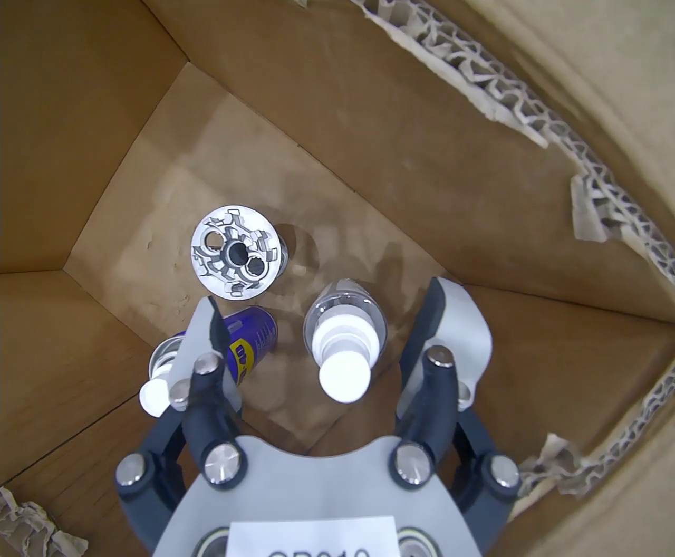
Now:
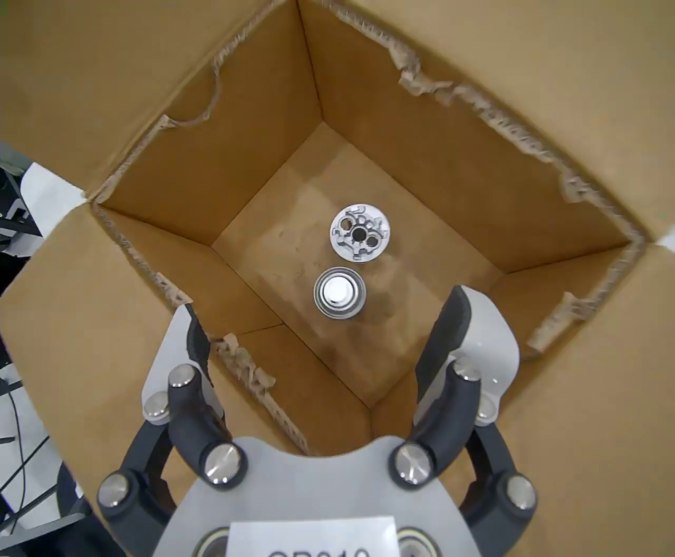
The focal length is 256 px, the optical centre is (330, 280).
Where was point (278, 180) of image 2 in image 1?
[135, 163]
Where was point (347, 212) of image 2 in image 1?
[208, 222]
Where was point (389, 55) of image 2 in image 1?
out of view
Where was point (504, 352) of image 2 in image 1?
moved
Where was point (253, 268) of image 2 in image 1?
[122, 297]
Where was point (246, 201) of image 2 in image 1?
[92, 202]
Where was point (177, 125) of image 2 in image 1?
out of view
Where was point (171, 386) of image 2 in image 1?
on the gripper
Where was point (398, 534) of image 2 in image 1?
on the gripper
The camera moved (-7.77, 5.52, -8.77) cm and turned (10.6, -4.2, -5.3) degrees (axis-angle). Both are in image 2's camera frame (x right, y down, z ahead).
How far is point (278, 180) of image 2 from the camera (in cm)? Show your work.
Same point in image 1: (135, 163)
Lens distortion: too large to triangulate
Estimated depth ≈ 32.9 cm
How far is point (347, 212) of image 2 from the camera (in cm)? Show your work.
Same point in image 1: (208, 222)
Lens distortion: small
With the camera's turn undone = (208, 222) rotated by (-10.6, 4.2, 5.3) degrees = (237, 262)
Parallax in x = 237 − 347 = -110 px
Pixels from centre = 237 − 330 = -93 px
Depth = (focal length × move right − pixels from centre × move ahead) ÷ parallax = (256 × (-7.77) − (-93) × (-8.77)) ÷ (-110) = (-1989.12 − 815.61) ÷ (-110) = -2804.73 ÷ (-110) = 25.5 cm
